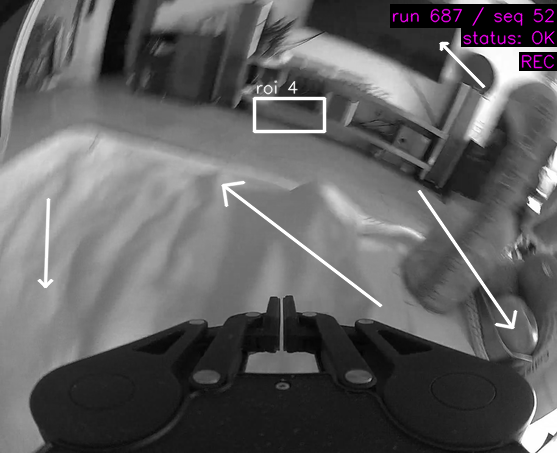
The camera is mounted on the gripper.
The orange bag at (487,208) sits one hundred eighty-eight millimetres from the camera.
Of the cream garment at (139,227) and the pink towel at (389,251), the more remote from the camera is the pink towel.
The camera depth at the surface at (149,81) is one thousand seven hundred thirteen millimetres.
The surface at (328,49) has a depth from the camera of one thousand six hundred forty-one millimetres.
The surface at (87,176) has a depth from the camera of two hundred fifty-three millimetres.
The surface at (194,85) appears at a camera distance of one thousand seven hundred nine millimetres.
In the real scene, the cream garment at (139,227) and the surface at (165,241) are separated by thirty-four millimetres, point to point.
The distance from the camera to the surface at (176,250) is two hundred eight millimetres.
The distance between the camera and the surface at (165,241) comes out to two hundred eleven millimetres.
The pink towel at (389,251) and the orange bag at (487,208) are one hundred twenty-six millimetres apart.
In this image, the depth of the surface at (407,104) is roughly one thousand seven hundred eighty-four millimetres.
